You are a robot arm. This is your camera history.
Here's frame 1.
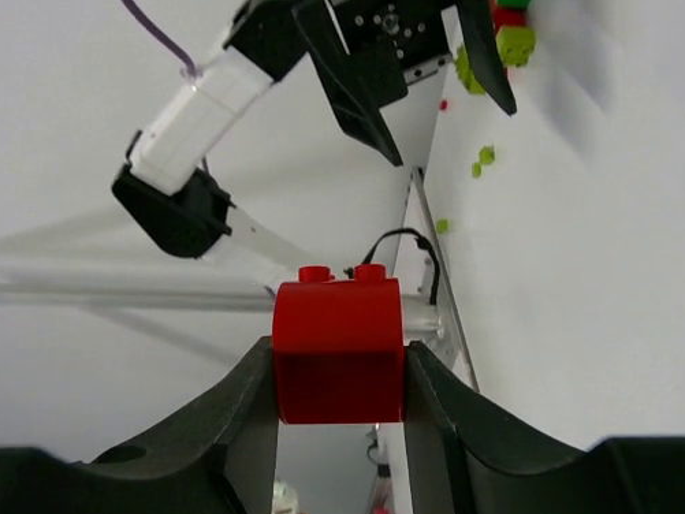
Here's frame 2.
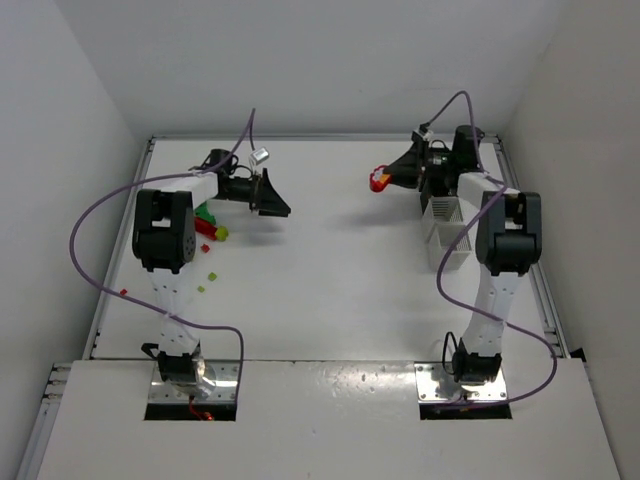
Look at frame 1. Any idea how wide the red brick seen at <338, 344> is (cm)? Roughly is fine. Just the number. 3
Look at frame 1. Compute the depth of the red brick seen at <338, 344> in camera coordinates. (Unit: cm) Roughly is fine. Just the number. 13
